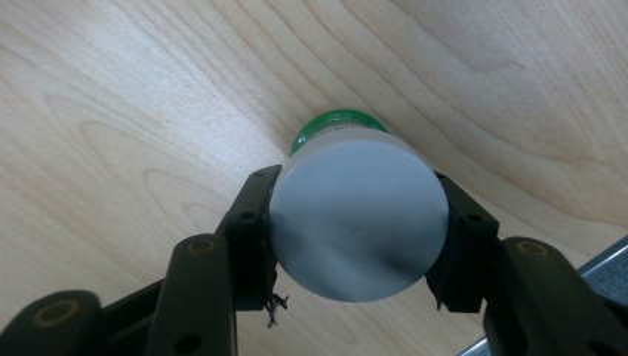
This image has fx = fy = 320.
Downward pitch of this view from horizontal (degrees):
71
